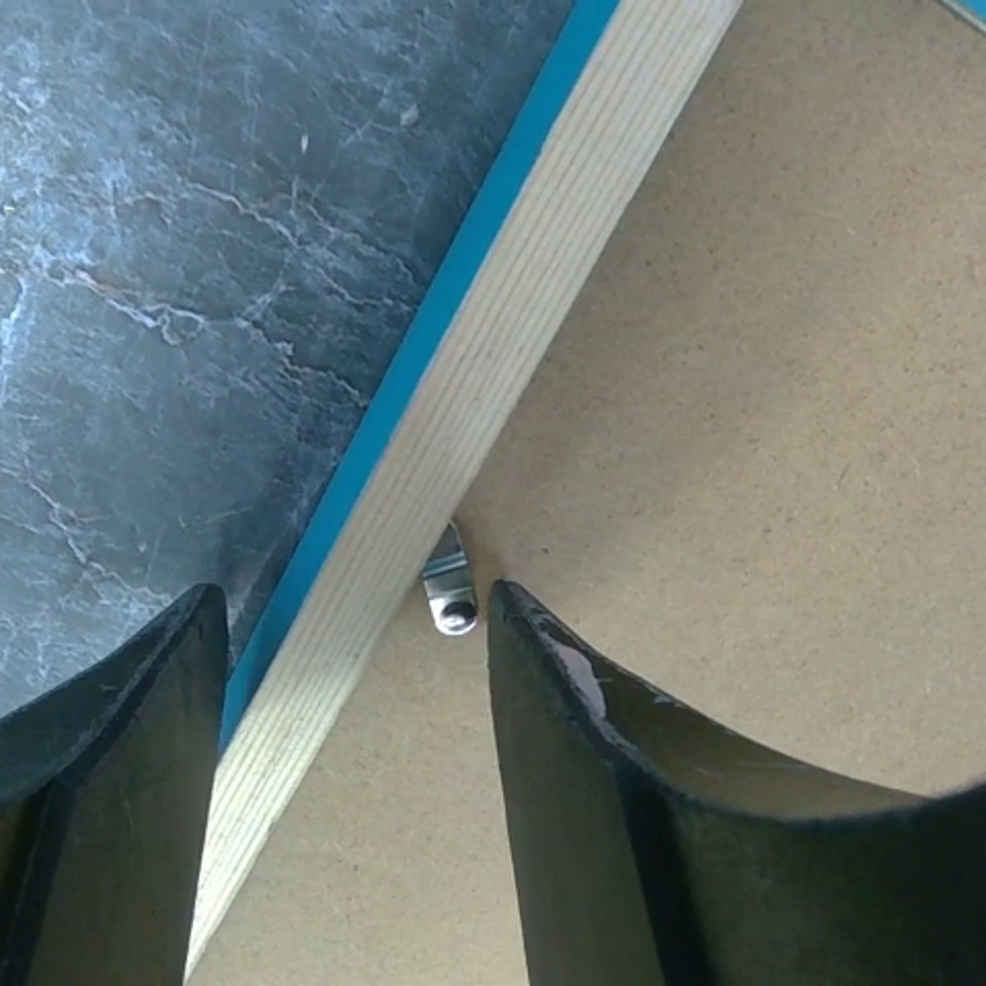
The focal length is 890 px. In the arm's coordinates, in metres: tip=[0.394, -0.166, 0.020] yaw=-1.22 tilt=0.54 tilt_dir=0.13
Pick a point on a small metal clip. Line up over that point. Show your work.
Small metal clip: at (450, 590)
Spot straight below the gripper: (353, 607)
Gap right in the picture ~ 0.018 m
Gap up in the picture ~ -0.001 m
Picture right, in the arm's axes = (cos(yaw), sin(yaw)) = (cos(-1.22), sin(-1.22)) = (0.344, -0.939)
Picture up, in the arm's axes = (-sin(yaw), cos(yaw)) = (0.939, 0.344)
Move = gap right * picture right + gap up * picture up = 0.018 * (0.344, -0.939) + (-0.001) * (0.939, 0.344) = (0.005, -0.017) m
Goal = tip + move = (0.394, -0.166) + (0.005, -0.017) = (0.399, -0.183) m
Length of the move = sqrt(0.005**2 + (-0.017)**2) = 0.018 m
Already lined up (within 0.02 m)? 0.018 < 0.02, so yes
